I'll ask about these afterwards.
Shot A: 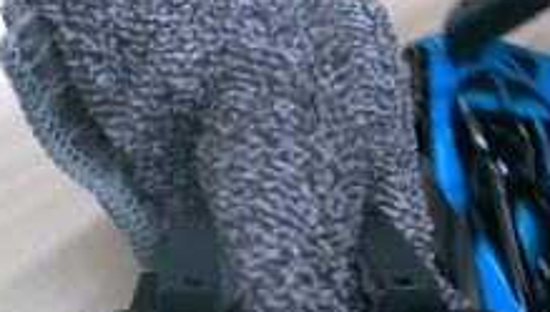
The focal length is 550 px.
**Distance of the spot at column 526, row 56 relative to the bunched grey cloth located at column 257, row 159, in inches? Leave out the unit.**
7

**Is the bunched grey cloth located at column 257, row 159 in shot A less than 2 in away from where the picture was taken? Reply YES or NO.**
NO

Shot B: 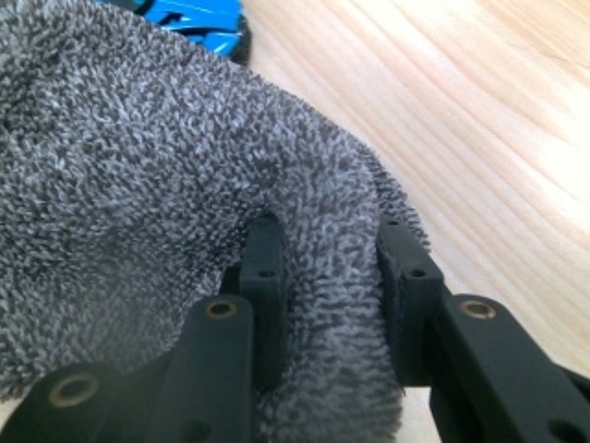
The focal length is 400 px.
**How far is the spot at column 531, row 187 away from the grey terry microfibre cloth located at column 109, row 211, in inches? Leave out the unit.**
6

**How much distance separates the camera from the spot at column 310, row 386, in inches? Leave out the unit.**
3

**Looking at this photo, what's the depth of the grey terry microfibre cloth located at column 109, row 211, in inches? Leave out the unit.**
3

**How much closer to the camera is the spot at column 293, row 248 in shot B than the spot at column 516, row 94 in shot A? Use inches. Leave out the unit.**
5

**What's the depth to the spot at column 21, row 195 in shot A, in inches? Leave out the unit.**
7

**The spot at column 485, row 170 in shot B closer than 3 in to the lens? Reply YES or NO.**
NO

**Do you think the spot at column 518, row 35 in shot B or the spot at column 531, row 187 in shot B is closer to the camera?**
spot at column 531, row 187 in shot B

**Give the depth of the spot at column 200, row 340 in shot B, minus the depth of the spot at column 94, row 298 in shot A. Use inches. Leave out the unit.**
-4

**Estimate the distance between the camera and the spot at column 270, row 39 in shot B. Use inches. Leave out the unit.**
6

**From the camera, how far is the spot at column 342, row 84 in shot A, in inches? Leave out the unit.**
4

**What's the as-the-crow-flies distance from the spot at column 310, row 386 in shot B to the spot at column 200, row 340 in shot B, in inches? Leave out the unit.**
1

